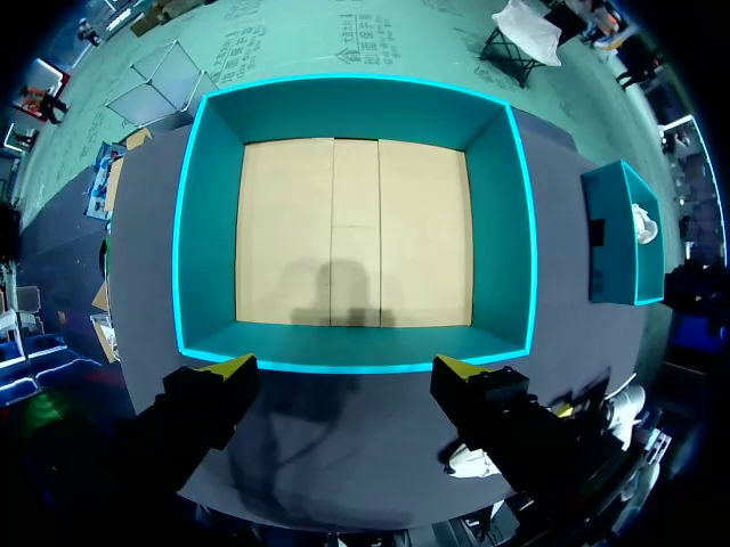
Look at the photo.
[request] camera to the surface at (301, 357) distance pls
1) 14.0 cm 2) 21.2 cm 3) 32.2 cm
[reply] 2
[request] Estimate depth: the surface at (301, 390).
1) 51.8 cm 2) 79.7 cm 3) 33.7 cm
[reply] 3
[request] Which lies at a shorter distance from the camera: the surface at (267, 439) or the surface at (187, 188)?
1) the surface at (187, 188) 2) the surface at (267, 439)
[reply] 1
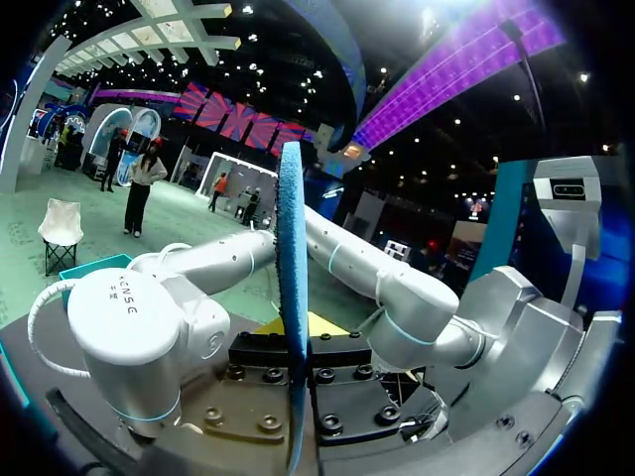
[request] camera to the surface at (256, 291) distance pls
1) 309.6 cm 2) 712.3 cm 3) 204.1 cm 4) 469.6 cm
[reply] 1
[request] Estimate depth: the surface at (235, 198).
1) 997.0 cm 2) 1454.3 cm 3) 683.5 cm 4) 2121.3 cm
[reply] 3
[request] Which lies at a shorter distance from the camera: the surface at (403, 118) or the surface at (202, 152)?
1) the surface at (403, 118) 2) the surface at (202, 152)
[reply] 1
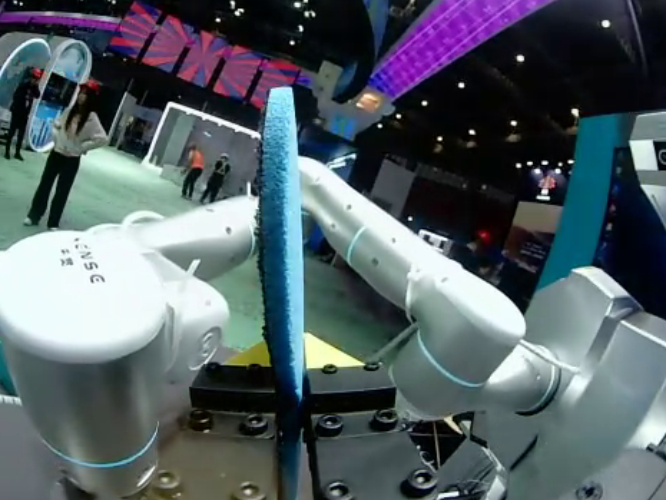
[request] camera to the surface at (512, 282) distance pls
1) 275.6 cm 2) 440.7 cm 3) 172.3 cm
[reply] 2
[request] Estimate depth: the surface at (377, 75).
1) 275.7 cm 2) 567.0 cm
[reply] 2
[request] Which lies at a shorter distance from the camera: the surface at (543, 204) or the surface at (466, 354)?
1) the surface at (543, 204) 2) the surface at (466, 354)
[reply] 2
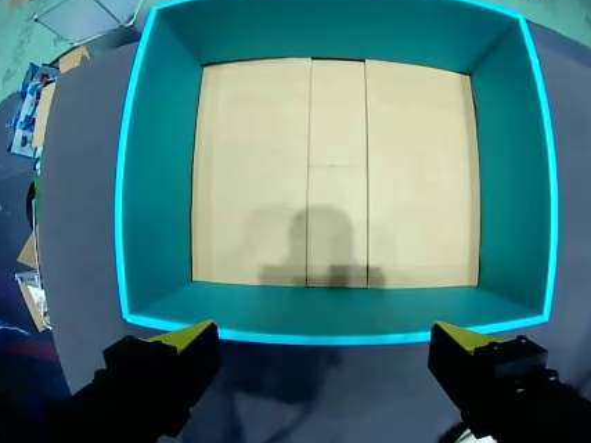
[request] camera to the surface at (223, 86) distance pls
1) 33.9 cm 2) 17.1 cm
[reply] 1
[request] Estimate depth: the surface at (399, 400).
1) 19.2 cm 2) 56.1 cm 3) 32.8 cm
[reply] 3
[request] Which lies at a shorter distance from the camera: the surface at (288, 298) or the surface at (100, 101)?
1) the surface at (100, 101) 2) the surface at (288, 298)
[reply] 2
